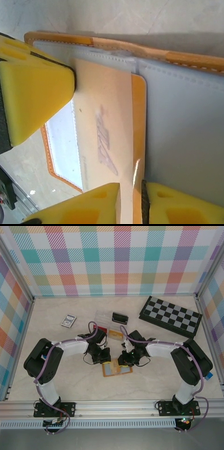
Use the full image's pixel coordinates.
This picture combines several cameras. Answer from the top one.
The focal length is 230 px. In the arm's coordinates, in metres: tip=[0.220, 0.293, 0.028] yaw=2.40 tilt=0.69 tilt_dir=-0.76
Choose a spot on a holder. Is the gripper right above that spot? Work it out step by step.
Holder: at (223, 143)
Going straight down, the gripper lands at: (144, 182)
Offset right in the picture ≈ 0.030 m
Offset up in the picture ≈ 0.034 m
Picture right, in the arm's axes = (cos(yaw), sin(yaw)) = (cos(2.40), sin(2.40)) = (-0.737, 0.675)
Picture up, in the arm's axes = (-sin(yaw), cos(yaw)) = (-0.675, -0.737)
Move = offset right × picture right + offset up × picture up = 0.030 × (-0.737, 0.675) + 0.034 × (-0.675, -0.737) = (-0.045, -0.005) m
Goal = tip + move = (0.220, 0.293) + (-0.045, -0.005) = (0.175, 0.288) m
Distance to move = √((-0.045)² + (-0.005)²) = 0.045 m
Lined up (within 0.02 m)? 0.045 ≥ 0.02, so no
